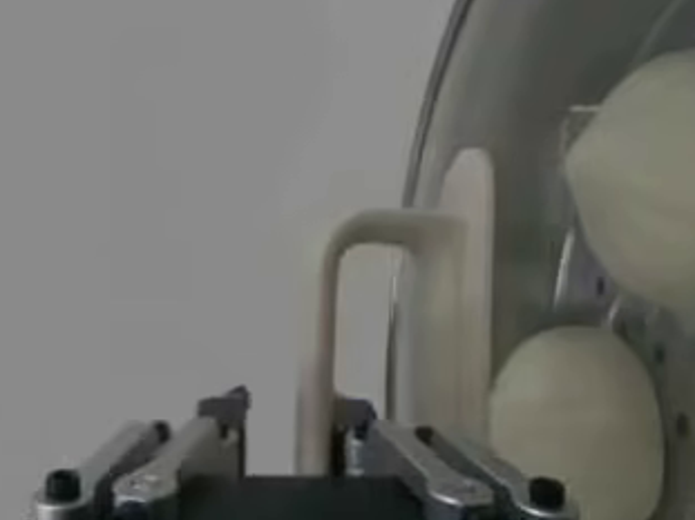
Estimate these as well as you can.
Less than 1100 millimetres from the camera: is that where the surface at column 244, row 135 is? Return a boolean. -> True
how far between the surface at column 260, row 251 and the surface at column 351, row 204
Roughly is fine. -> 75 millimetres
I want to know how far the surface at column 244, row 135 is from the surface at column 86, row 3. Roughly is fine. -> 145 millimetres
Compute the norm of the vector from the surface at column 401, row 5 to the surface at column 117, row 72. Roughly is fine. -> 210 millimetres
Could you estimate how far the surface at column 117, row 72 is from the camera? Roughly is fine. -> 497 millimetres
